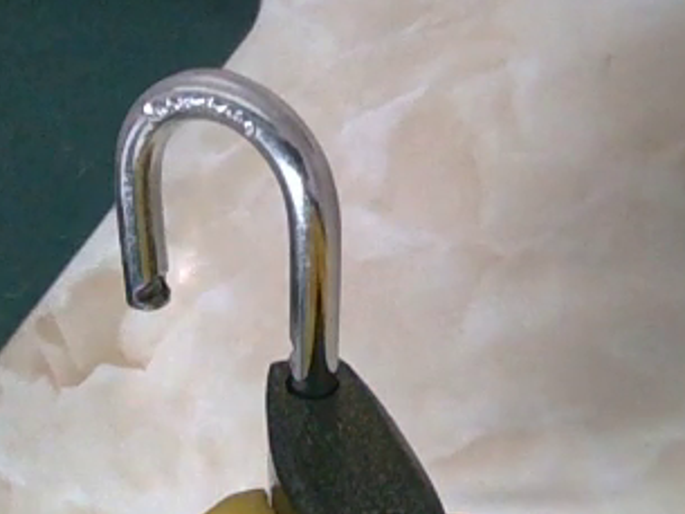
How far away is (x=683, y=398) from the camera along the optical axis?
0.133 m

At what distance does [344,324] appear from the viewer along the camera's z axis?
0.567 feet

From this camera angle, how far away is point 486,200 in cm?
15.5

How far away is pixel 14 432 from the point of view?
23.9 cm

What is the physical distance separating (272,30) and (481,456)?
0.098 meters

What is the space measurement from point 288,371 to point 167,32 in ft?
0.342

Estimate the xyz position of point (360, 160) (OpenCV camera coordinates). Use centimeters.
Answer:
(0.4, -1.9, 17.2)

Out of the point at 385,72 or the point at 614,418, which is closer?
the point at 614,418

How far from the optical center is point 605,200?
0.142m

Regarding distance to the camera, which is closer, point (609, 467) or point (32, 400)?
point (609, 467)

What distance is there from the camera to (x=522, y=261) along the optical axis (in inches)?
5.92

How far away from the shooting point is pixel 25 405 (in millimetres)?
237

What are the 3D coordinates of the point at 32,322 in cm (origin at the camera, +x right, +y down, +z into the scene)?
(-8.3, 1.7, 23.7)

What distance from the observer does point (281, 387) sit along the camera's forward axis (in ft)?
0.320

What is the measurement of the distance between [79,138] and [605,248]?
11.4 cm

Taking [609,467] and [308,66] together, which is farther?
[308,66]

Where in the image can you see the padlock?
(362, 492)

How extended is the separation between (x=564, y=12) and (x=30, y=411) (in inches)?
6.71
